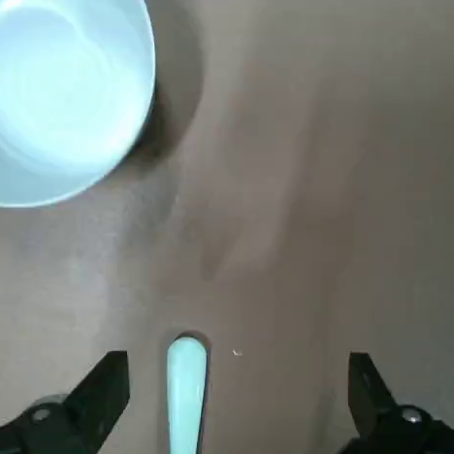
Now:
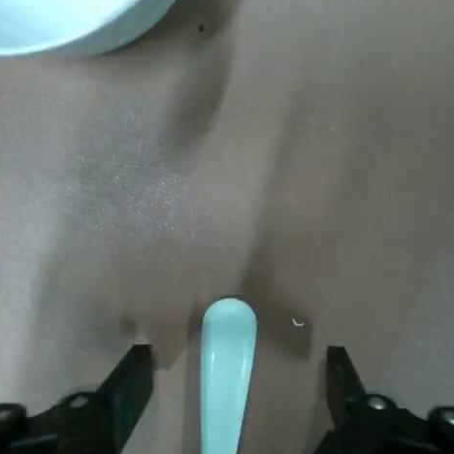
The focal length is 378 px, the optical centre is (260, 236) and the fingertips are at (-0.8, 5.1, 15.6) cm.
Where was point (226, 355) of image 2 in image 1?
[185, 380]
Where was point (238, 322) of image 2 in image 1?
[193, 356]
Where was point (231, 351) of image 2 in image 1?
[188, 377]
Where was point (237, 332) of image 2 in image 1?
[192, 363]
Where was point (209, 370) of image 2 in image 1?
[172, 391]
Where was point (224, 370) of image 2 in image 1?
[184, 388]
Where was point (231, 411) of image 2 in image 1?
[190, 426]
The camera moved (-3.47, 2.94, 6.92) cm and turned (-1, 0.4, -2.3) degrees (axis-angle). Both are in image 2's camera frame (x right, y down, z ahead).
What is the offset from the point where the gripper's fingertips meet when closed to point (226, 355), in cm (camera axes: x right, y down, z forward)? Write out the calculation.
In image 1: (185, 380)
Lens distortion: small
Without the rotation = (185, 380) rotated by (1, -0.4, 2.3) degrees = (177, 370)
Disparity in x = 177 - 226 = -49 px
Pixels from centre = 177 - 260 = -83 px
Depth = (focal length × move right - pixels from centre × move ahead) / disparity = (378 × (-3.47) - (-83) × 6.92) / (-49) = (-1311.66 - (-574.36)) / (-49) = -737.3 / (-49) = 15.0 cm
Right of the camera = (x - centre x) × depth / focal length = (226 - 260) × 15.0 / 378 = -1.3 cm
Down from the camera = (y - centre y) × depth / focal length = (355 - 236) × 15.0 / 378 = 4.7 cm
Offset = (right, down, depth) - fingertips = (-1.3, 4.7, 15.0) - (-0.8, 5.1, 15.6) = (-0.5, -0.4, -0.6) cm
Would the fingertips close on that exact spot? yes
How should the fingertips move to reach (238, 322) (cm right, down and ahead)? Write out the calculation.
In image 1: (193, 356)
Lens distortion: small
Without the rotation = (193, 356) rotated by (1, -0.4, 2.3) degrees = (186, 346)
Disparity in x = 186 - 238 = -52 px
Pixels from centre = 186 - 260 = -74 px
Depth = (focal length × move right - pixels from centre × move ahead) / disparity = (378 × (-3.47) - (-74) × 6.92) / (-52) = (-1311.66 - (-512.08)) / (-52) = -799.58 / (-52) = 15.4 cm
Right of the camera = (x - centre x) × depth / focal length = (238 - 260) × 15.4 / 378 = -0.9 cm
Down from the camera = (y - centre y) × depth / focal length = (322 - 236) × 15.4 / 378 = 3.5 cm
Offset = (right, down, depth) - fingertips = (-0.9, 3.5, 15.4) - (-0.8, 5.1, 15.6) = (-0.1, -1.6, -0.2) cm
Would the fingertips close on that exact spot? maybe
